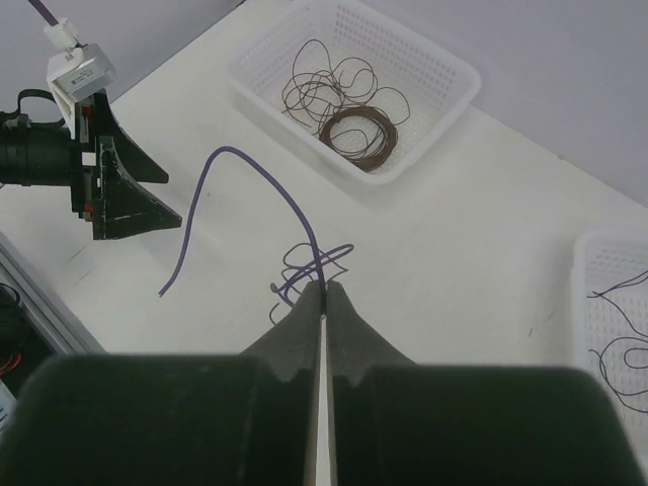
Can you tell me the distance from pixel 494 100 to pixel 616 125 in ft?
0.60

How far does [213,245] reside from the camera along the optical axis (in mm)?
619

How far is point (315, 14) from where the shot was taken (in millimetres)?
701

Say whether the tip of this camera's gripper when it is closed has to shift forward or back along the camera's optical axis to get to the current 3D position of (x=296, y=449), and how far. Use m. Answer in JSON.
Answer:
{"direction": "back", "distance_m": 0.093}

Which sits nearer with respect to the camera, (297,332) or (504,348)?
(297,332)

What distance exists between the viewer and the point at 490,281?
1.898 ft

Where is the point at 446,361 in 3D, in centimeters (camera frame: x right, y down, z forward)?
(16.5, 15.5, 53.8)

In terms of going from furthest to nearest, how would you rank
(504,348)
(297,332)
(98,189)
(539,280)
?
1. (539,280)
2. (504,348)
3. (98,189)
4. (297,332)

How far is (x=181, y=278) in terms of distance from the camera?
59.9 cm

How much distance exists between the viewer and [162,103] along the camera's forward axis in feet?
2.42

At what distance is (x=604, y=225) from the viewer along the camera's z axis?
606 millimetres

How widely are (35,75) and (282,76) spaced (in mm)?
424

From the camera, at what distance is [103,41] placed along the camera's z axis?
0.72 meters

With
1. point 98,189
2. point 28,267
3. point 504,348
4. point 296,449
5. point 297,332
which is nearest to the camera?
point 296,449

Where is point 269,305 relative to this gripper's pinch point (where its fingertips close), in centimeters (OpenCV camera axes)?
(-8.0, 6.6, 42.9)

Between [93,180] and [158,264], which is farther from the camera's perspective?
[158,264]

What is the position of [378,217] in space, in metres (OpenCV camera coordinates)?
(0.084, -0.049, 0.627)

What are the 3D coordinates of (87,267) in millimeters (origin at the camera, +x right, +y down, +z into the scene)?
(-372, 31, 614)

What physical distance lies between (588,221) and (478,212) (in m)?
0.17

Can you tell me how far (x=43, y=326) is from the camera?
57.7cm

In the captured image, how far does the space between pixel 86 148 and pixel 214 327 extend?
30.0 centimetres

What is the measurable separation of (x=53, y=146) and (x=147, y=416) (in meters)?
0.41

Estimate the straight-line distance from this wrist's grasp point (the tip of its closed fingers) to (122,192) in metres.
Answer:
0.30

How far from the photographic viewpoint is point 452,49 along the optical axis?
2.119 ft

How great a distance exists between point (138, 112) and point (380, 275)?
0.54 metres

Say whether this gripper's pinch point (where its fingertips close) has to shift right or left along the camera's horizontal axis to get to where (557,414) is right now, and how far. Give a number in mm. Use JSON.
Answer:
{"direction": "right", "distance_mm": 19}

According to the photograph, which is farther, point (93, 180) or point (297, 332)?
point (93, 180)
